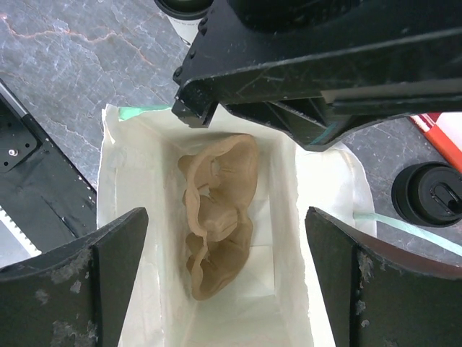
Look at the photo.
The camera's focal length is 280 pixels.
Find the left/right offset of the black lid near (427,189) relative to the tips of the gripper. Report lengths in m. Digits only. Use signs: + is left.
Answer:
-0.262
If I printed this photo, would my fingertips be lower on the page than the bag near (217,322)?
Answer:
no
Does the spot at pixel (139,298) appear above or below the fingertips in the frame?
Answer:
below
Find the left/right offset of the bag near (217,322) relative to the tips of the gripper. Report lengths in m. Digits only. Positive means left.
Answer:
0.013
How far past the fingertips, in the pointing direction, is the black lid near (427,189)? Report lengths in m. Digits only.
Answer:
0.139
